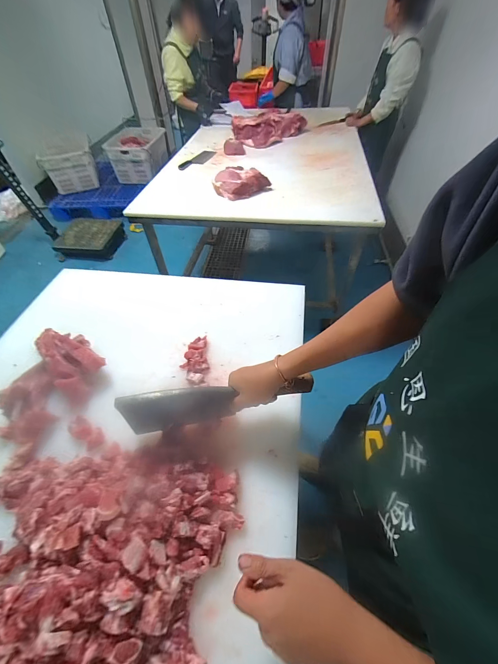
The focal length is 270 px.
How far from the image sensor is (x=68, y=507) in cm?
41.7

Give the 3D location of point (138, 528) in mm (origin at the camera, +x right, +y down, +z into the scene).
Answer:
(-164, 290, 402)

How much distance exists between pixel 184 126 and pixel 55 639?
2.509 meters

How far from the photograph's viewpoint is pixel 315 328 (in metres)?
1.684

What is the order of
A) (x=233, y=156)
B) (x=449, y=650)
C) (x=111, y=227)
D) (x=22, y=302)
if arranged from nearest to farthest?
(x=449, y=650)
(x=233, y=156)
(x=22, y=302)
(x=111, y=227)

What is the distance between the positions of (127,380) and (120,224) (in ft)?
6.438

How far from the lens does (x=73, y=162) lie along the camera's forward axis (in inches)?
83.21

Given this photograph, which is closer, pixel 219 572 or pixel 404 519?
pixel 404 519

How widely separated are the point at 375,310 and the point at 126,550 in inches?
19.26

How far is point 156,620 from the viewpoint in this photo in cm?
34.7

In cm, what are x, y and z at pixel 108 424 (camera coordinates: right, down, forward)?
(-28.1, 18.5, 54.4)

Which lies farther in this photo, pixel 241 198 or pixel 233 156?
pixel 233 156

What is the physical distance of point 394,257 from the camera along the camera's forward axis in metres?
2.049

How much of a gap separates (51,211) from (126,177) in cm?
66.7

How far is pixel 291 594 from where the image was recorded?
0.296 metres

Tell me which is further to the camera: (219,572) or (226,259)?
(226,259)

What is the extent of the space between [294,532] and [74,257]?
7.392 feet

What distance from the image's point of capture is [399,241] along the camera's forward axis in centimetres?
196.8

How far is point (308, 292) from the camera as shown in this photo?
83.51 inches

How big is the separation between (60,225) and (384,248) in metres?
2.446

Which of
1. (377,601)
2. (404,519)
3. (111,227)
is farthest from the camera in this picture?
(111,227)

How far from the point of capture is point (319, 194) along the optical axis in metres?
1.286

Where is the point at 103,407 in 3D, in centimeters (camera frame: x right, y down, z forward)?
(-30.3, 15.6, 56.3)
